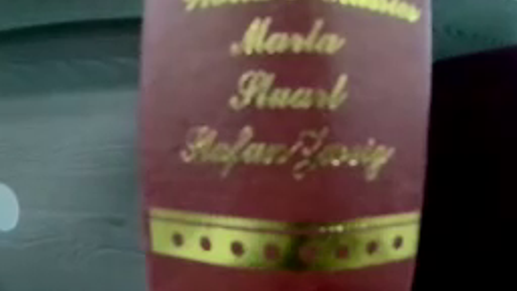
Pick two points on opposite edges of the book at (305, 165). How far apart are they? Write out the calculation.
Real size ≈ 5.4 cm
Edge pixels: (142, 161), (421, 169)
Apparent size = √((421 − 142)² + (169 − 161)²) = 279 px
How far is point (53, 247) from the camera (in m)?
0.25
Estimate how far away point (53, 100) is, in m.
0.23
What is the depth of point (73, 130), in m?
0.24
